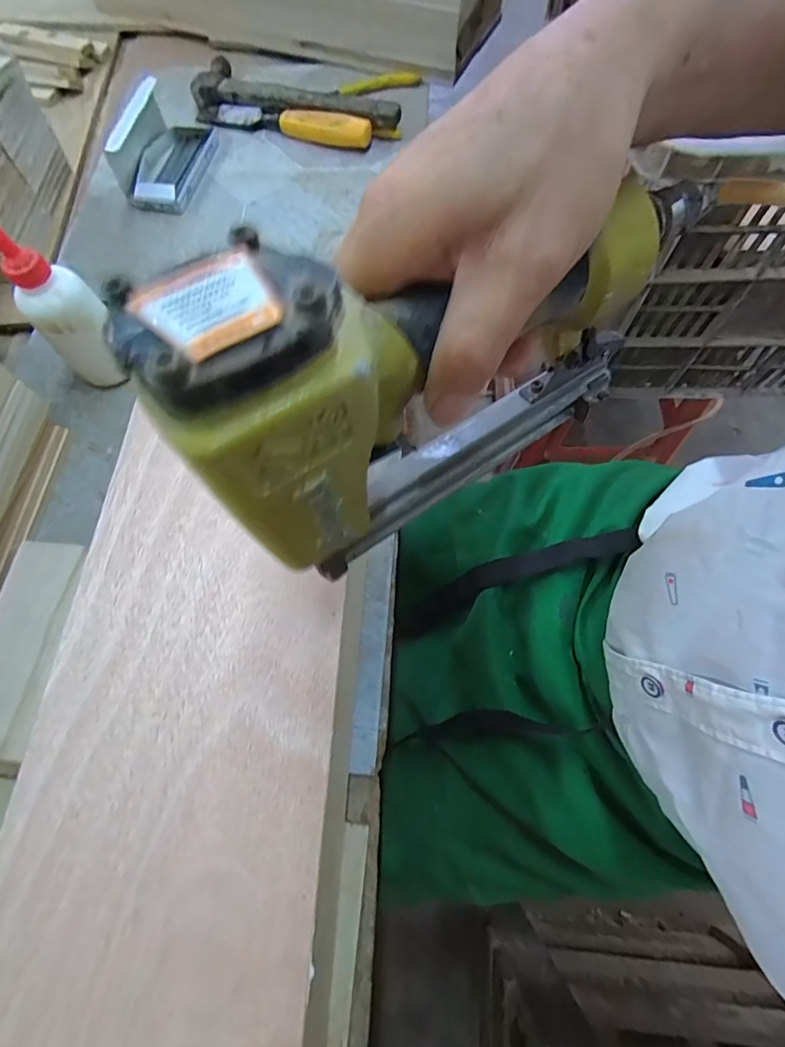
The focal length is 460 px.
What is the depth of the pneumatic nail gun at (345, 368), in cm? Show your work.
Edges: (105, 284), (705, 210)
True span across the line of sight ≈ 25.1 cm
Span in pixels = √((705 - 105)² + (284 - 210)²) = 605 px
Distance from the camera = focal length × true span / span in pixels = 460 × 25.1 / 605 = 19.1 cm
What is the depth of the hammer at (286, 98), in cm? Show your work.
Edges: (191, 94), (398, 104)
True span across the line of sight ≈ 25.0 cm
Span in pixels = √((398 - 191)² + (104 - 94)²) = 207 px
Distance from the camera = focal length × true span / span in pixels = 460 × 25.0 / 207 = 55.6 cm
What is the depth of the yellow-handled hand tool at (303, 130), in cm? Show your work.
Edges: (216, 115), (372, 136)
True span across the line of sight ≈ 19.0 cm
Span in pixels = √((372 - 216)² + (136 - 115)²) = 157 px
Distance from the camera = focal length × true span / span in pixels = 460 × 19.0 / 157 = 55.7 cm
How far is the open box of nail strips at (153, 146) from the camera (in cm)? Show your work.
Edges: (148, 75), (179, 214)
True span across the line of sight ≈ 16.1 cm
Span in pixels = √((179 - 148)² + (214 - 75)²) = 142 px
Distance from the camera = focal length × true span / span in pixels = 460 × 16.1 / 142 = 52.2 cm
